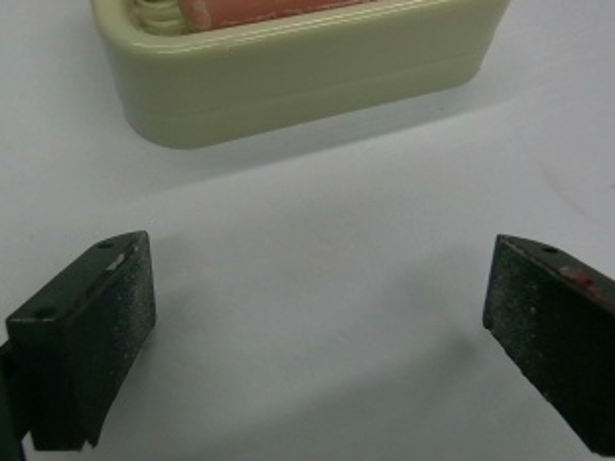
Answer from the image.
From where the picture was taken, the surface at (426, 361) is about 10.5cm away.
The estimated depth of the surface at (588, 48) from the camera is 16.3cm.
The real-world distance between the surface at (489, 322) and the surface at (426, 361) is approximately 1.8cm.
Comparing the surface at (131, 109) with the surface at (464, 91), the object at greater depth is the surface at (464, 91).
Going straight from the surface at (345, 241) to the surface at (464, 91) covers 7.1cm.
